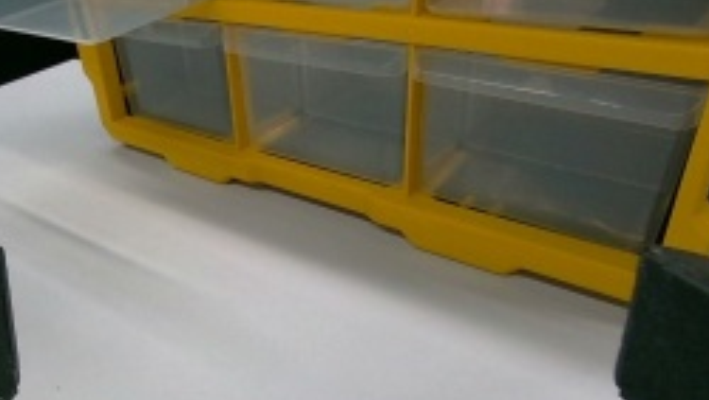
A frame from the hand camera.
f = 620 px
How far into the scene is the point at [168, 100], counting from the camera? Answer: 42.4 centimetres
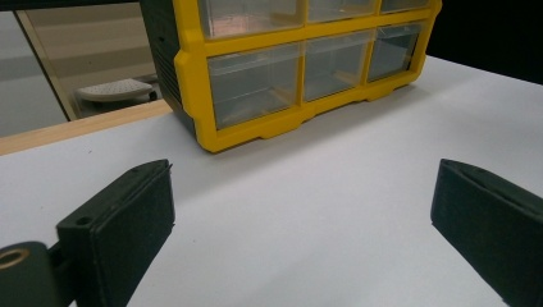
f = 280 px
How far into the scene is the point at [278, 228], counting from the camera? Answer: 22.9 centimetres
